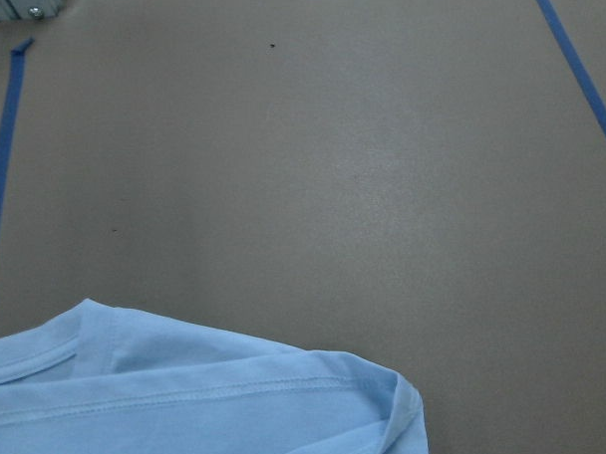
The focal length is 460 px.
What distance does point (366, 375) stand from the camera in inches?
9.34

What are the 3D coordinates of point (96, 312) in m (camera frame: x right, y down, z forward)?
(-0.115, 0.047, 0.256)

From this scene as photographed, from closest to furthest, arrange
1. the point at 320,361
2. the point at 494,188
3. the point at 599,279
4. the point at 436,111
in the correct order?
the point at 320,361, the point at 599,279, the point at 494,188, the point at 436,111

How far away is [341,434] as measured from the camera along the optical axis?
0.739 ft

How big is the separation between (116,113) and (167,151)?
51mm

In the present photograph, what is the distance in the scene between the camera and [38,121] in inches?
12.44

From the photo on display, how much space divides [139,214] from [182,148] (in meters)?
0.053

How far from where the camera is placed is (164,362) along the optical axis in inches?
9.60

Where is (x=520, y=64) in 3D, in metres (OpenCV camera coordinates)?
(0.158, -0.119, 0.334)

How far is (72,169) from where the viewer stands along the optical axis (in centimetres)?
29.9

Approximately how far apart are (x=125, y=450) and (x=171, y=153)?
0.176 metres

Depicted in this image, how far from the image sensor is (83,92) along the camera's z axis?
1.073 ft

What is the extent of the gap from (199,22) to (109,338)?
24.4 cm

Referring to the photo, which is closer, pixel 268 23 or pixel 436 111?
pixel 436 111

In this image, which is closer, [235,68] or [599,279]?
[599,279]

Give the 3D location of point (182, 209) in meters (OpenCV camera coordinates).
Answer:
(-0.074, -0.011, 0.285)

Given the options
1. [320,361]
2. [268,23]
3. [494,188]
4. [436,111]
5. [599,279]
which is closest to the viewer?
[320,361]

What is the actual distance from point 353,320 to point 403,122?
14.1 centimetres

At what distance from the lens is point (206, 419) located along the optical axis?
231 mm

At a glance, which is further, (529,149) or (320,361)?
(529,149)

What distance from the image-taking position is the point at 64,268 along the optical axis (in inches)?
10.59

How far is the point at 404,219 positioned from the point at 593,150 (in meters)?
0.138

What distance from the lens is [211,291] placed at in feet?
0.859
